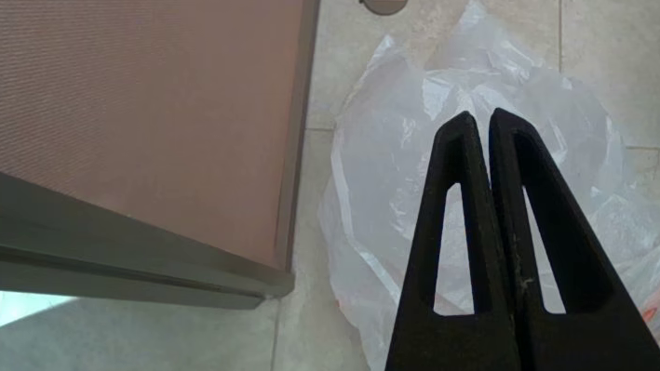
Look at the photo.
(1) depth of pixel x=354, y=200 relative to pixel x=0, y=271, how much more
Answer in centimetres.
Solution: 23.4cm
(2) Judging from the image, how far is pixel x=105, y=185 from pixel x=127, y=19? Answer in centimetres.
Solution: 8.1cm
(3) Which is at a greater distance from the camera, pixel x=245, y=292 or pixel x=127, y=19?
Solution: pixel x=245, y=292
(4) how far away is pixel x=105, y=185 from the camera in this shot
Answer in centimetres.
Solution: 30.4cm
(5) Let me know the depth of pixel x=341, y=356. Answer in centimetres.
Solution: 66.2cm
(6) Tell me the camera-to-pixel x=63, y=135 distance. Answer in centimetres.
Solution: 26.9cm
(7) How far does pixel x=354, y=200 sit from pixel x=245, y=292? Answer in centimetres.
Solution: 11.8cm
